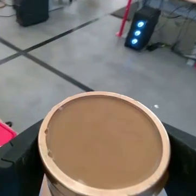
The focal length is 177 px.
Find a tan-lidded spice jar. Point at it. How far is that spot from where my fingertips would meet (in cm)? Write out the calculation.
Where the fingertips would meet: pixel (98, 127), depth: about 10.9 cm
Tan-lidded spice jar: pixel (104, 142), depth: about 8.6 cm
Forward = object depth - fingertip depth = 8.6 - 10.9 = -2.3 cm
Right of the fingertips: about 0.1 cm
Down from the fingertips: about 0.3 cm
Total distance = sqrt(forward^2 + right^2 + down^2) = sqrt((-2.3)^2 + 0.1^2 + 0.3^2) = 2.3 cm
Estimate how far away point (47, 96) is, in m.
1.601
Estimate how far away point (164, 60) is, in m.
2.361
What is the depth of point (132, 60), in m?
2.235
